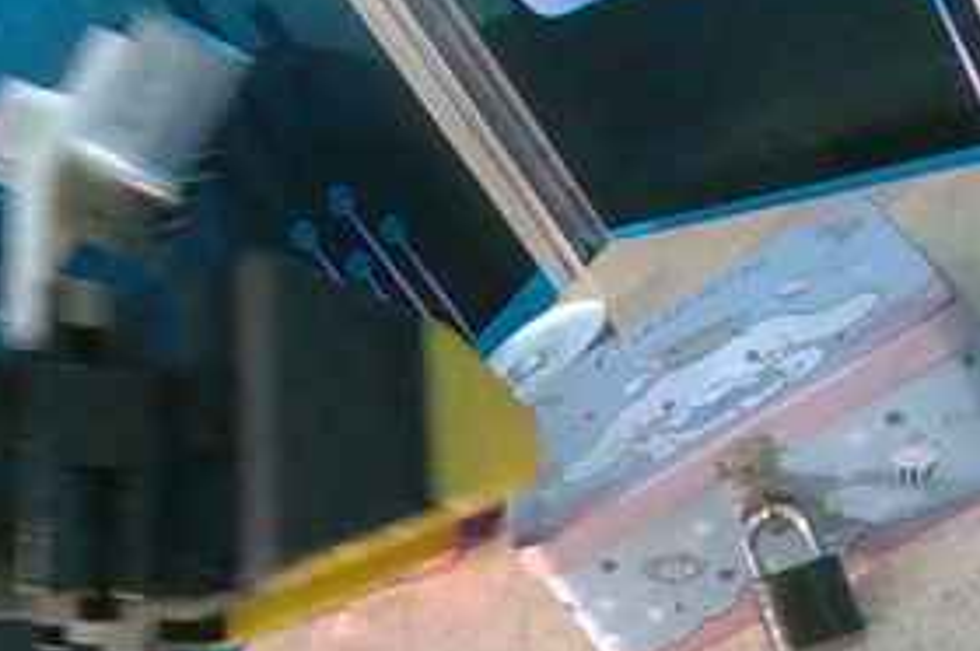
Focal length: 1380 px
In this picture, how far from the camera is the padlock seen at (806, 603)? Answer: About 0.469 metres
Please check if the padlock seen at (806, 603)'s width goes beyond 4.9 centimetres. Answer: No
